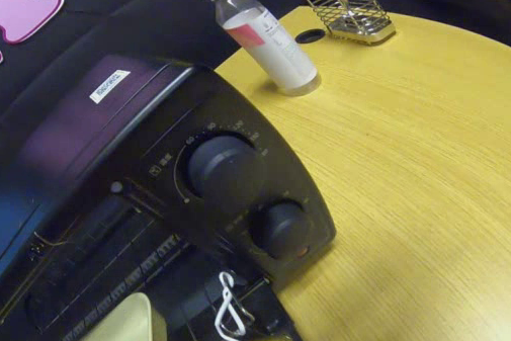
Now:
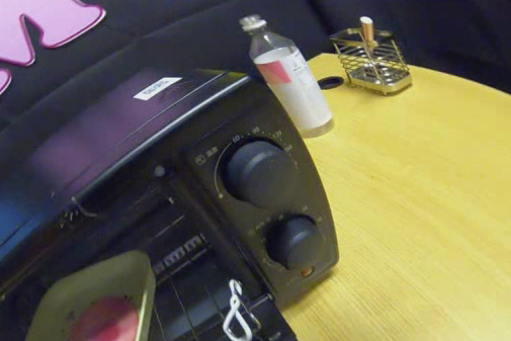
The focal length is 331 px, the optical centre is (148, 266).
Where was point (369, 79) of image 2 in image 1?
[351, 30]
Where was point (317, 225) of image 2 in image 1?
[303, 207]
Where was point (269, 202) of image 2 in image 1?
[240, 200]
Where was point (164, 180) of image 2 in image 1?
[124, 194]
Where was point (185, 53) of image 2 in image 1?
[156, 25]
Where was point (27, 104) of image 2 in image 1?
[7, 102]
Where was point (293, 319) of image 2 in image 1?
[295, 299]
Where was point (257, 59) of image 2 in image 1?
[225, 24]
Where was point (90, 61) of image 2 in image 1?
[60, 48]
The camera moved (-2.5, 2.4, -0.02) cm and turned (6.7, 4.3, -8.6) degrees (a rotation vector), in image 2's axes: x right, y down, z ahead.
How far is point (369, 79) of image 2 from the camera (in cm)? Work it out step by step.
Match in image 1: (351, 30)
Lens distortion: too large to triangulate
Estimated depth ≈ 32.4 cm
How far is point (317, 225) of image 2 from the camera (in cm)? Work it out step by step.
Match in image 1: (303, 207)
Lens distortion: too large to triangulate
Estimated depth ≈ 18.9 cm
